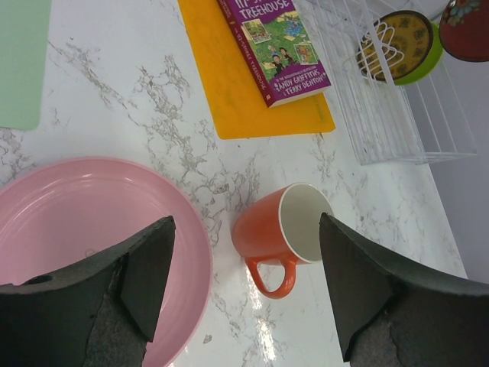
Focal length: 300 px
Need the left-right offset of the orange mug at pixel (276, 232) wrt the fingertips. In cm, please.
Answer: 3 to the right
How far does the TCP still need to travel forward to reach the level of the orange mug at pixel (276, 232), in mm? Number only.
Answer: 64
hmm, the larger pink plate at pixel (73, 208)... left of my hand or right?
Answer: left
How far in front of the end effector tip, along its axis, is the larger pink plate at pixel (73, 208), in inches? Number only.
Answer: 3
